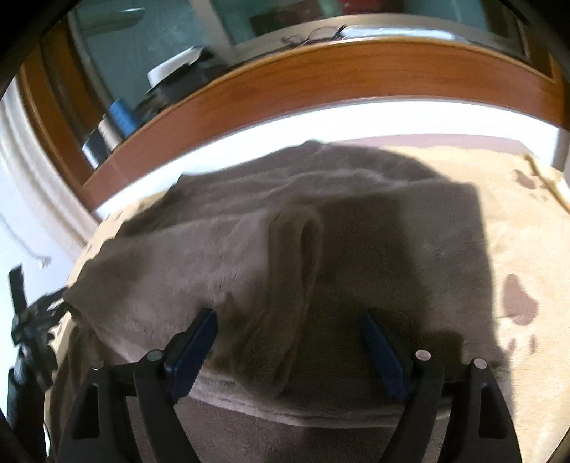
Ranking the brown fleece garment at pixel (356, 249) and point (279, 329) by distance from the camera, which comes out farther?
brown fleece garment at pixel (356, 249)
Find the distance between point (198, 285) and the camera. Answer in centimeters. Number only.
16.3
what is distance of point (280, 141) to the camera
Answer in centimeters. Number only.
36.0
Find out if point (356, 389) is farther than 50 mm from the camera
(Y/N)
Y
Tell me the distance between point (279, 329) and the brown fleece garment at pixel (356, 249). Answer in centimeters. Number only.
7.1
